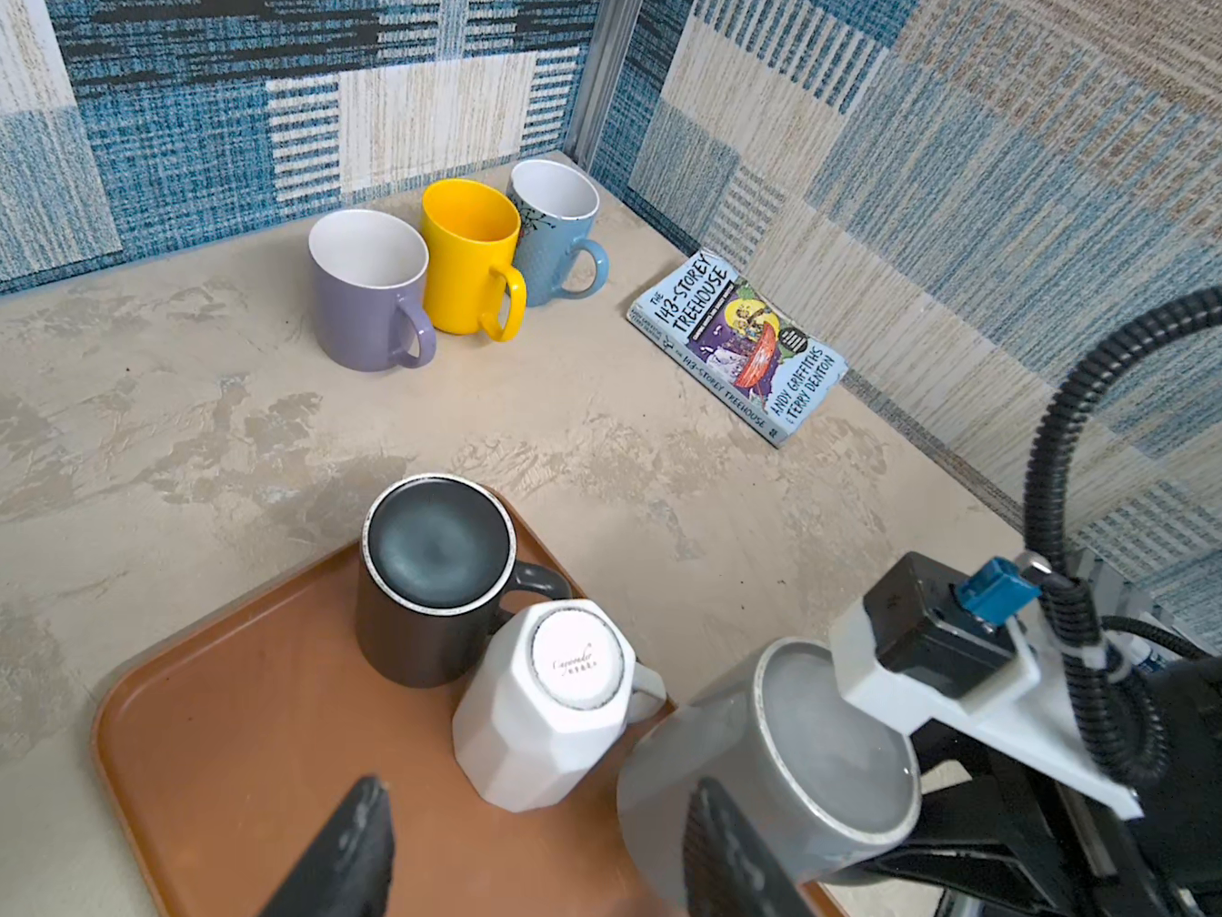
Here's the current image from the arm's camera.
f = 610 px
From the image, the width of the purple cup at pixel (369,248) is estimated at 7.9 centimeters.
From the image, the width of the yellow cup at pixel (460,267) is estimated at 6.6 centimeters.
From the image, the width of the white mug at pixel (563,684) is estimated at 7.0 centimeters.
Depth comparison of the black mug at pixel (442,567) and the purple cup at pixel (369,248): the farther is the purple cup.
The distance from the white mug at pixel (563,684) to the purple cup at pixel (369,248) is 36.6 centimeters.
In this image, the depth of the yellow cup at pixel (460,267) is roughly 49.2 centimeters.
